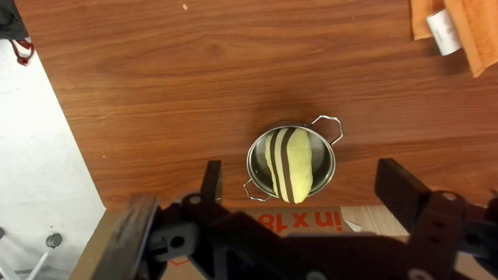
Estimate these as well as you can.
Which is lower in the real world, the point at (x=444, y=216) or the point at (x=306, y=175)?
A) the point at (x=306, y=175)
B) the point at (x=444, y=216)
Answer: A)
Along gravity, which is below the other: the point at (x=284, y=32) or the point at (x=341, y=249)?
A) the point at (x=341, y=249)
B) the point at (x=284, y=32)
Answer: B)
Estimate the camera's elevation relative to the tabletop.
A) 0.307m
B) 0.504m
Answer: A)
